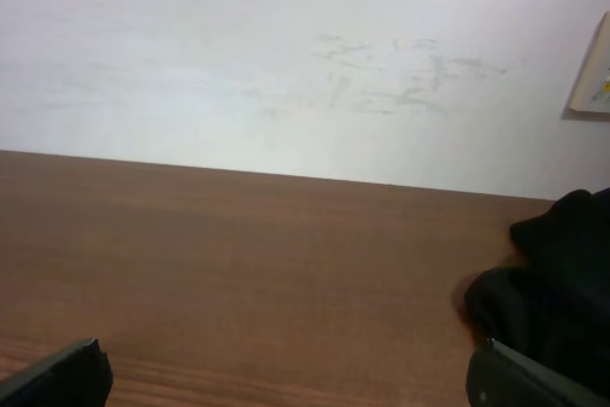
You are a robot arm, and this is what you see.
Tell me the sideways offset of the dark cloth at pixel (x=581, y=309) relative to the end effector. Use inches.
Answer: My estimate is 9.1 inches right.
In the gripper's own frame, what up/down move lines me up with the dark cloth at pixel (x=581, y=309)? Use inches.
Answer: It's 4.8 inches down in the gripper's frame.
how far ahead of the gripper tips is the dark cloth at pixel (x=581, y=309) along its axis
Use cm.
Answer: The dark cloth at pixel (x=581, y=309): 17.6 centimeters.
